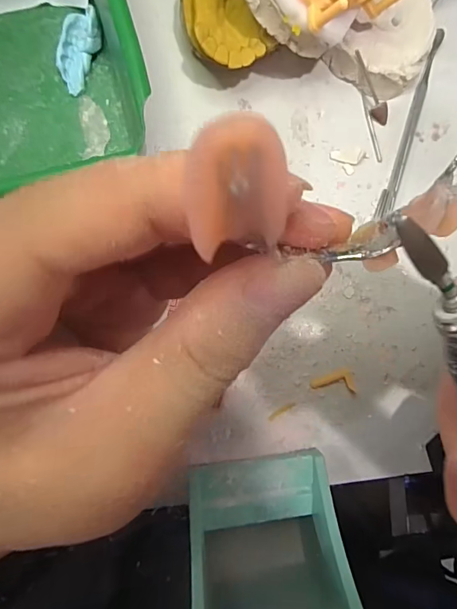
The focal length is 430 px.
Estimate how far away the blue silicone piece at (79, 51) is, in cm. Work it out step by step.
Opposite edges: (91, 4), (69, 94)
Physical size ≈ 5.0 cm
Size in pixels = sqrt((91 - 69)^2 + (94 - 4)^2) = 93 px
Distance = focal length * physical size / size in pixels = 430 * 5.0 / 93 = 23.1 cm
